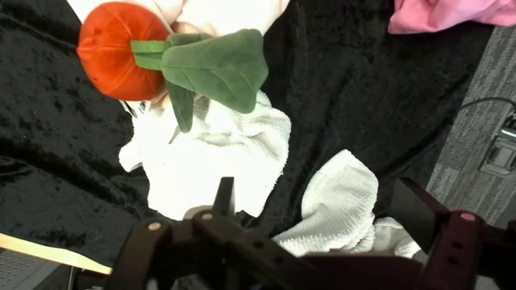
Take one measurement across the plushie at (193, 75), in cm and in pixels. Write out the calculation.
Actual span ≈ 15.2 cm
Edge pixels: (77, 51), (258, 89)
Apparent span = sqrt((258 - 77)^2 + (89 - 51)^2) = 185 px
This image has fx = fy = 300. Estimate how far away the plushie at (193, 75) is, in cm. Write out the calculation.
Distance = focal length * actual span / apparent span = 300 * 15.2 / 185 = 24.6 cm
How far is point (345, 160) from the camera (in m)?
0.353
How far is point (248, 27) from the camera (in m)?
0.284
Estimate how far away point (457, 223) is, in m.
0.109
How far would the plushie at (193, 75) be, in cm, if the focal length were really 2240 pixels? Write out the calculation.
Distance = focal length * actual span / apparent span = 2240 * 15.2 / 185 = 184.0 cm
